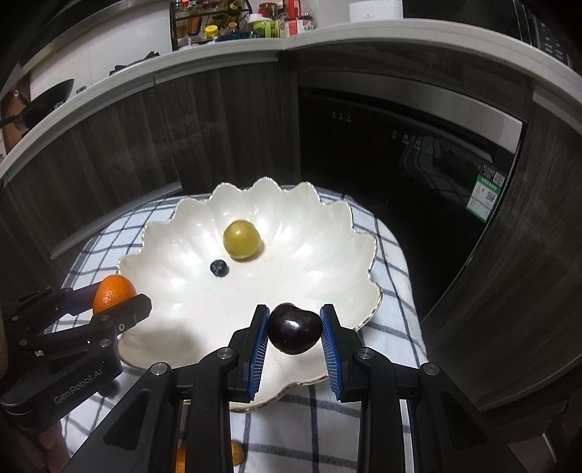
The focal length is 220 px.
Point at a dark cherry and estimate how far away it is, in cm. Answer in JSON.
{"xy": [294, 330], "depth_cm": 10.4}
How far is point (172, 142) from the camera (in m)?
0.520
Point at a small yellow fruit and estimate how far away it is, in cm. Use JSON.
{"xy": [241, 238], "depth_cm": 26.7}
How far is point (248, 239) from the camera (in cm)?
27.0
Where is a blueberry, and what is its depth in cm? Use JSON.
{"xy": [219, 266], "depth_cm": 26.7}
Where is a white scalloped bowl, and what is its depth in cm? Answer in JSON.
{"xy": [314, 260], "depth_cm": 27.4}
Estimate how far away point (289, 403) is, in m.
0.168
